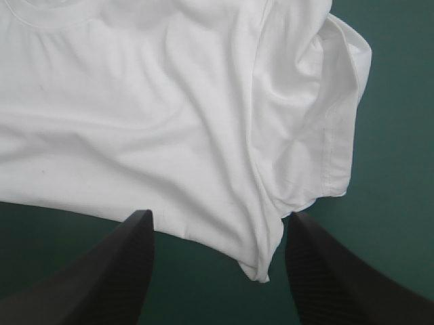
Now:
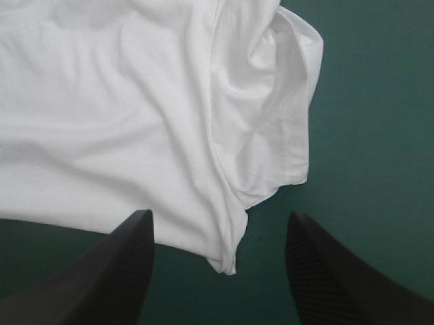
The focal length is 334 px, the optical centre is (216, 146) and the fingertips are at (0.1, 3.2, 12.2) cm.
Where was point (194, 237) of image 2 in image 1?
[230, 241]
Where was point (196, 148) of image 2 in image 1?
[234, 152]
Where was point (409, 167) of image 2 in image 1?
out of view
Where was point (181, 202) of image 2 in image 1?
[218, 205]
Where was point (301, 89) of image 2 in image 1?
[350, 99]
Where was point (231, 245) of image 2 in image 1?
[267, 253]
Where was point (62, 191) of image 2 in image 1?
[103, 184]
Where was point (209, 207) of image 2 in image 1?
[245, 212]
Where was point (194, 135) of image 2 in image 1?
[233, 139]
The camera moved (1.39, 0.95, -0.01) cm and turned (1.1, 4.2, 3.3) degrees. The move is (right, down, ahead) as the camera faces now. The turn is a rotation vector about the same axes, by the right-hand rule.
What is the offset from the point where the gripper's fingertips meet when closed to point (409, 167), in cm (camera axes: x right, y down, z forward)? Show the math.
In image 1: out of view, so can't triangulate
Depth by eye ≈ 28.6 cm
Right of the camera = (x - centre x) · depth / focal length = (409 - 216) · 28.6 / 334 = 16.5 cm
Down from the camera = (y - centre y) · depth / focal length = (167 - 146) · 28.6 / 334 = 1.8 cm
From the fingertips = (right, down, depth) - fingertips = (16.5, 1.8, 28.6) - (0.1, 3.2, 12.2) = (16.4, -1.4, 16.4) cm
Would closing now pinch that exact spot? no
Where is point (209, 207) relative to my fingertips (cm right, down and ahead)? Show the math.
In image 1: (245, 212)
Lens distortion: small
With the camera's turn undone = (245, 212) rotated by (-1.1, -4.2, -3.3) degrees = (224, 217)
Disparity in x = 224 - 209 = 15 px
Pixels from centre = 224 - 216 = 8 px
Depth = (focal length · move right - pixels from centre · move ahead) / disparity = (334 · 1.39 - 8 · (-0.01)) / 15 = (464.26 - (-0.08)) / 15 = 464.34 / 15 = 31.0 cm
Right of the camera = (x - centre x) · depth / focal length = (209 - 216) · 31.0 / 334 = -0.6 cm
Down from the camera = (y - centre y) · depth / focal length = (207 - 146) · 31.0 / 334 = 5.7 cm
From the fingertips = (right, down, depth) - fingertips = (-0.6, 5.7, 31.0) - (0.1, 3.2, 12.2) = (-0.7, 2.5, 18.8) cm
Would closing now pinch that exact spot? no
